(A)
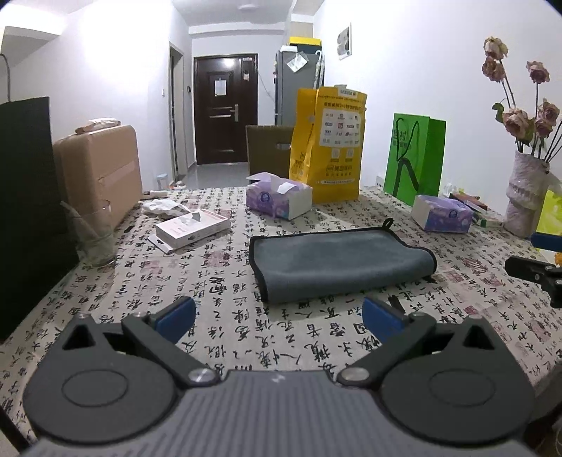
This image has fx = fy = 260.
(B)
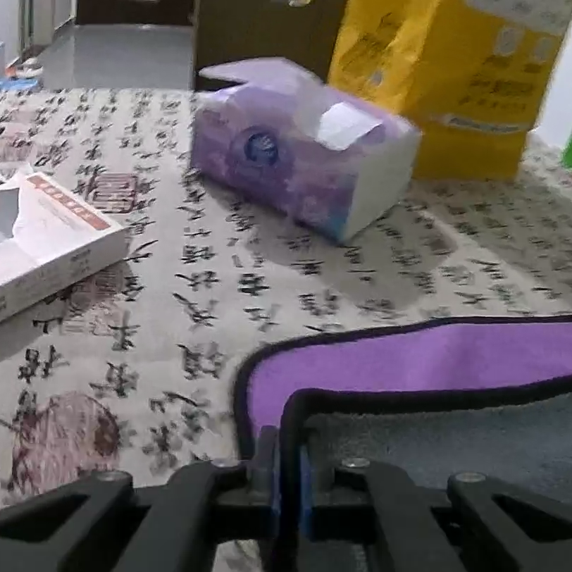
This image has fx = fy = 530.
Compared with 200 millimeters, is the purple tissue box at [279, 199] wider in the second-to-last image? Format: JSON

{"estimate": false}

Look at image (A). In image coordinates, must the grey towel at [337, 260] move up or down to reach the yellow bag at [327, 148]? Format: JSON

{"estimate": "up"}

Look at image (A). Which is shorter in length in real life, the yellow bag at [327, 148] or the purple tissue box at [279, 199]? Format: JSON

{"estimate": "purple tissue box"}

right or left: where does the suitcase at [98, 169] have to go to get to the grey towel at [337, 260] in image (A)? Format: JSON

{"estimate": "right"}

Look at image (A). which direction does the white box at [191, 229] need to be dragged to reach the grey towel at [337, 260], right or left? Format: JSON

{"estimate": "right"}

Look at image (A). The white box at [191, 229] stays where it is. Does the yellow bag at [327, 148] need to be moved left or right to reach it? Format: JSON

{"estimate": "left"}

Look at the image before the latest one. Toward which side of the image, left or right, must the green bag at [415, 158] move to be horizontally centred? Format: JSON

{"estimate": "left"}

